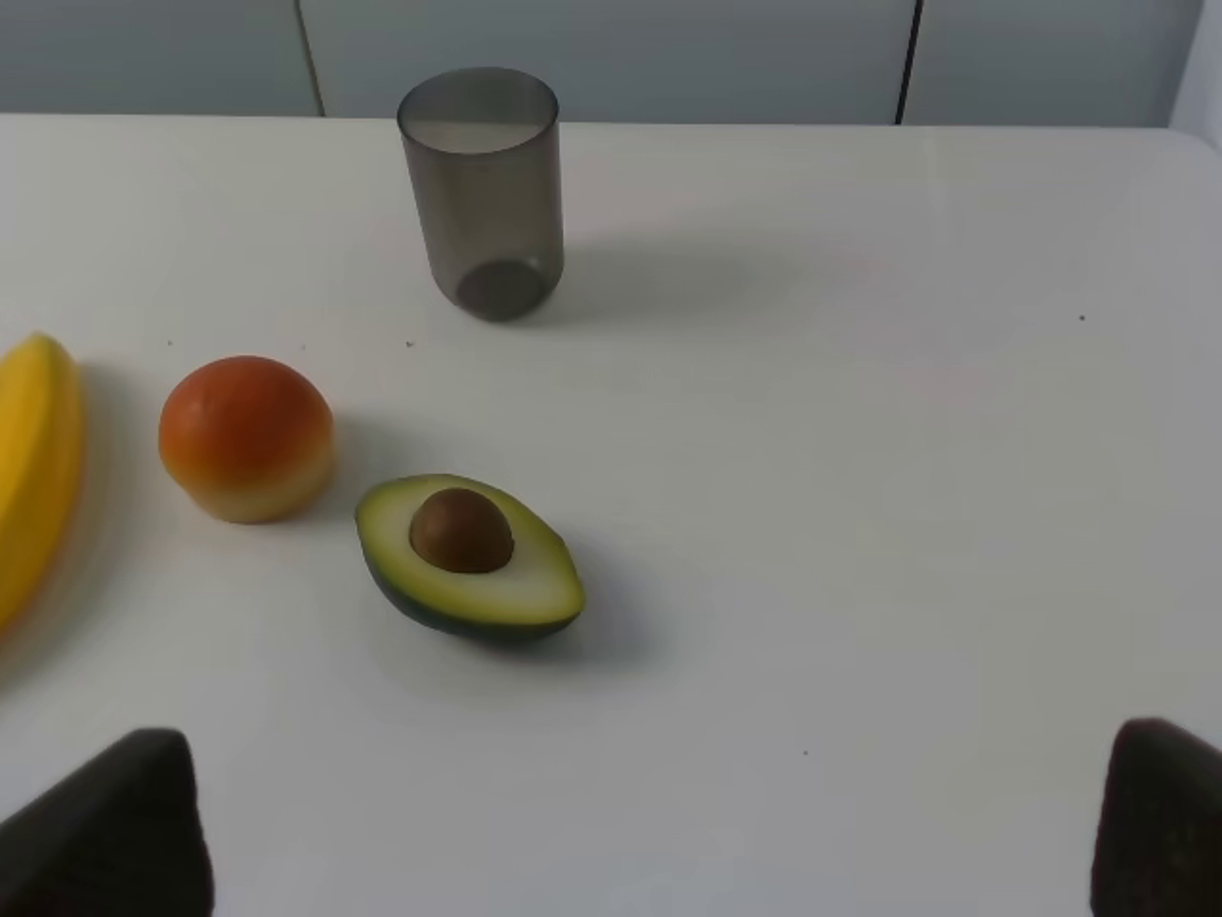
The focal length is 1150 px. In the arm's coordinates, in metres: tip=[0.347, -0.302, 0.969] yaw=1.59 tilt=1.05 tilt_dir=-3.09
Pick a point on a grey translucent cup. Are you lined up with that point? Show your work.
Grey translucent cup: pixel (482, 191)
Spot straight below the gripper: below the picture
Error right in the picture ≈ -0.067 m
Error up in the picture ≈ 0.349 m
Picture right, in the arm's axes = (cos(yaw), sin(yaw)) = (cos(1.59), sin(1.59)) = (-0.019, 1.000)
Picture up, in the arm's axes = (-sin(yaw), cos(yaw)) = (-1.000, -0.019)
Move = error right × picture right + error up × picture up = -0.067 × (-0.019, 1.000) + 0.349 × (-1.000, -0.019) = (-0.348, -0.074) m
New position = tip + move = (0.347, -0.302) + (-0.348, -0.074) = (-0.001, -0.376) m
Length of the move = √((-0.348)² + (-0.074)²) = 0.356 m
Lined up (within 0.02 m)? 0.356 ≥ 0.02, so no
